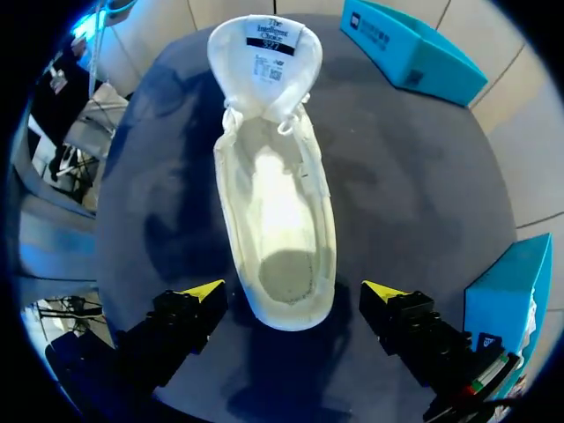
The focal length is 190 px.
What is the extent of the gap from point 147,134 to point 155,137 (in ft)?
0.111

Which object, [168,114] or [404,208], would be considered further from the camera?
[168,114]

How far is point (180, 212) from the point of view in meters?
0.211

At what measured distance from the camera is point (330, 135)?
23.9cm

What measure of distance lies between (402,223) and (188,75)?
51.6 cm

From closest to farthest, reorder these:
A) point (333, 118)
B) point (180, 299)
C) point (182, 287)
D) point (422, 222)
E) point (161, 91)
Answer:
point (180, 299) < point (182, 287) < point (422, 222) < point (333, 118) < point (161, 91)

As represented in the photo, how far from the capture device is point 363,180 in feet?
0.738

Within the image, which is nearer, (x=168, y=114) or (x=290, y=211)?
(x=290, y=211)

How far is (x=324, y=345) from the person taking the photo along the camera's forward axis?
18.0cm

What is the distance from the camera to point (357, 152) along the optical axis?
0.767ft

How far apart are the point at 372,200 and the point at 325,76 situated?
25.3 cm

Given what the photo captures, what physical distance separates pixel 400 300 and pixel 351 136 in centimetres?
23.4

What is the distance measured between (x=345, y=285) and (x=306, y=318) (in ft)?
0.424

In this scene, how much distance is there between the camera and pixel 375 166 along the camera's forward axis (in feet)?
0.754

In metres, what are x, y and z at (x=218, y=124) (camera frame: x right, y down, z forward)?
(-0.115, -0.140, 0.242)

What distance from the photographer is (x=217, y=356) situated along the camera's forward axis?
17.2 centimetres

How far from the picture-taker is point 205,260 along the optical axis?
199mm

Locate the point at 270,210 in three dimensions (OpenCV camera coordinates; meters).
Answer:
(-0.026, -0.007, 0.201)

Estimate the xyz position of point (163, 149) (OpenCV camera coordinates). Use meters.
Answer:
(-0.214, -0.110, 0.233)

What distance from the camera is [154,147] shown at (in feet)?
0.770

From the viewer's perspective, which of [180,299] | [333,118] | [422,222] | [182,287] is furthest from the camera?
[333,118]

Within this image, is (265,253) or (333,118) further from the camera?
(333,118)

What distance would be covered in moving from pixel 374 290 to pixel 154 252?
259mm
